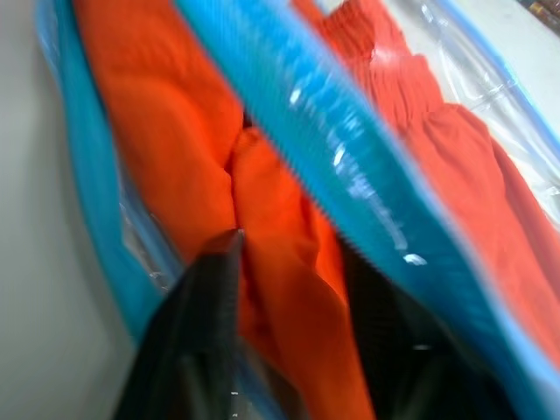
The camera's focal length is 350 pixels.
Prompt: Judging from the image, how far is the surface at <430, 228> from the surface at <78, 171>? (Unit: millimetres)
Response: 96

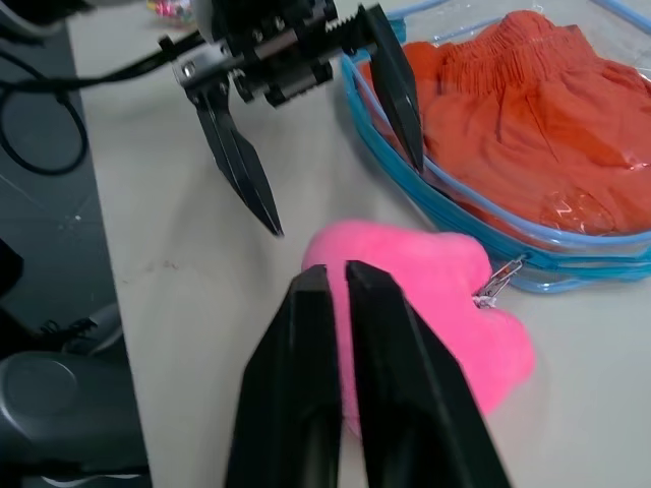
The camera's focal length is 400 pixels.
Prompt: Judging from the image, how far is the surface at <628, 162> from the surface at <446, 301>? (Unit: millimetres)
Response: 158

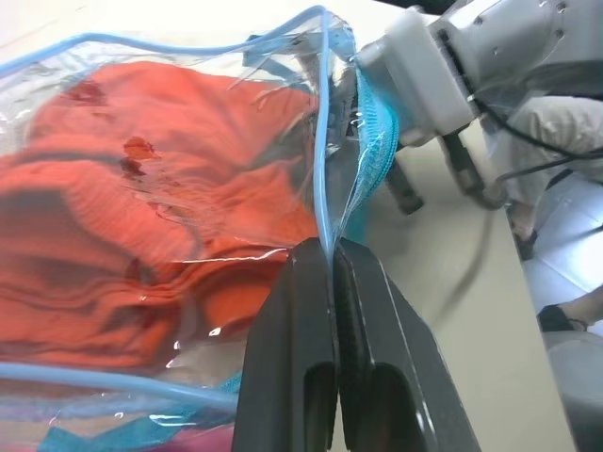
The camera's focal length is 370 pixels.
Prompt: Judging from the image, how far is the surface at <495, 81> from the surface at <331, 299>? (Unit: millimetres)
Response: 173

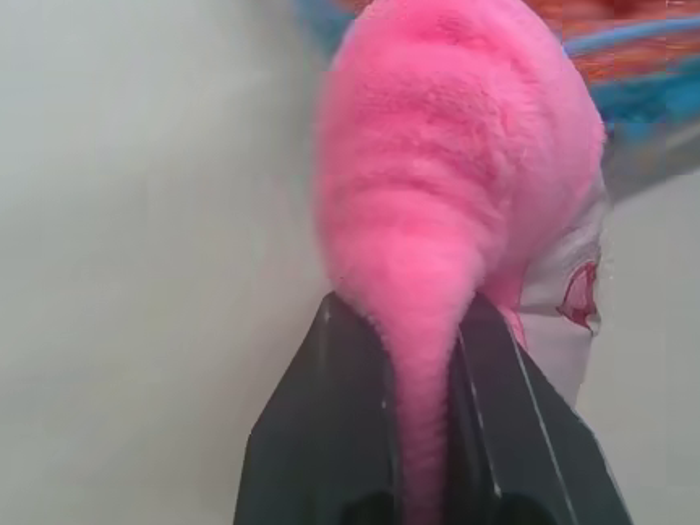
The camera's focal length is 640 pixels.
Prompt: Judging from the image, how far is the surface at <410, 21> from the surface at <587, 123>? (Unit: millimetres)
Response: 29

